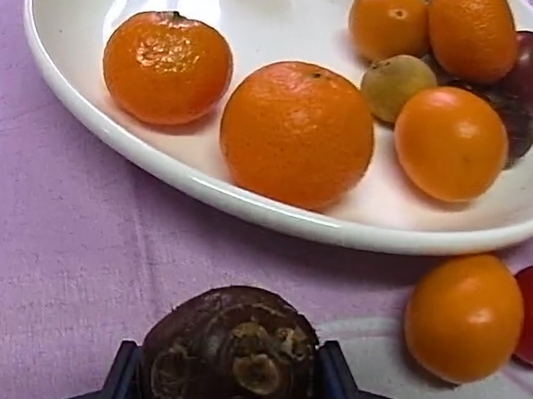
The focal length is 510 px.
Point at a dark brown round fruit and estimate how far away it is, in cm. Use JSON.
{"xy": [229, 378], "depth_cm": 10.1}
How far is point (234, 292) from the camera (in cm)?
11.4
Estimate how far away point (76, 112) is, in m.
0.133
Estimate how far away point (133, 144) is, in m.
0.126
